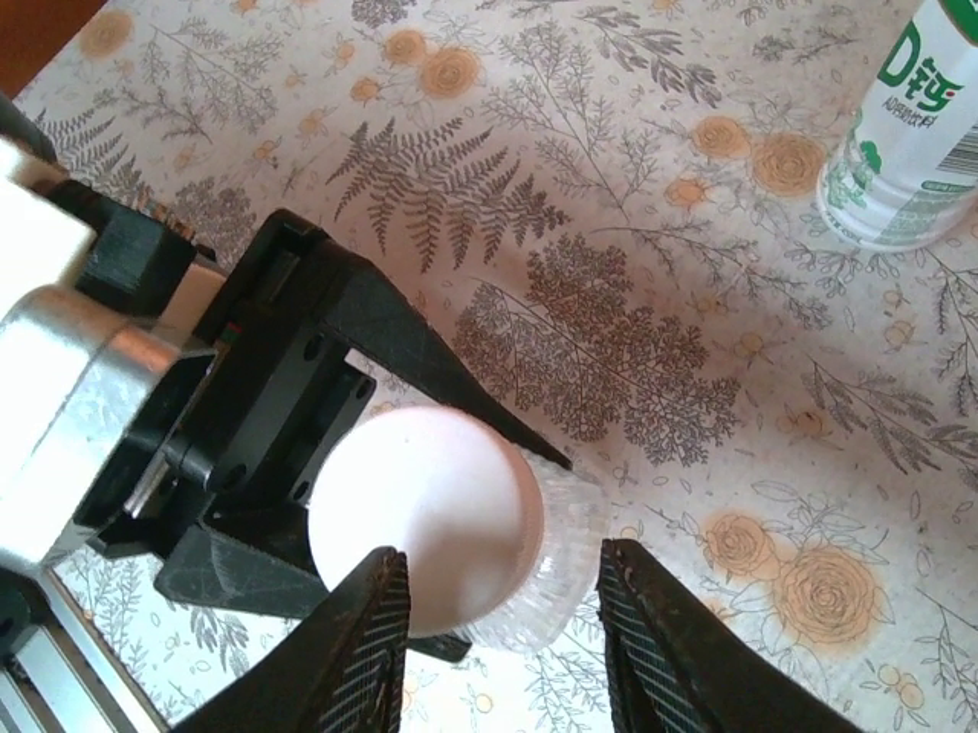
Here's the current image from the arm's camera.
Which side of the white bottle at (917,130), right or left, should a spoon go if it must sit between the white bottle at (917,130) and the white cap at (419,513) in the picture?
left

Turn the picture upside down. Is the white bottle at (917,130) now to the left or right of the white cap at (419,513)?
left

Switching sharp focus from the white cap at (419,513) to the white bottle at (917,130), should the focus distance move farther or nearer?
farther

